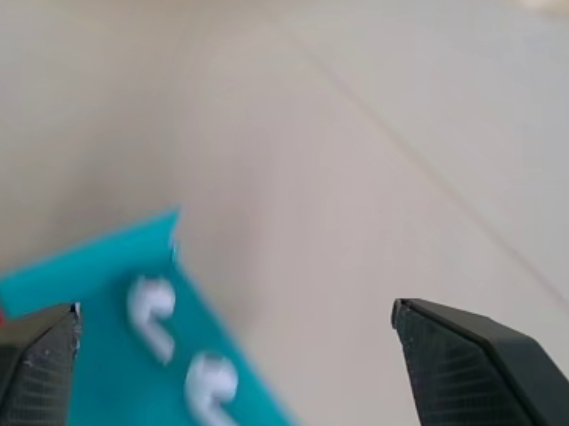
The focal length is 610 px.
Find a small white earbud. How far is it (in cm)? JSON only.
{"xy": [151, 297], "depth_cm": 23.3}
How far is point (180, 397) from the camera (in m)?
0.22
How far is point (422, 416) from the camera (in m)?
0.09
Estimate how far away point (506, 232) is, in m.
0.31
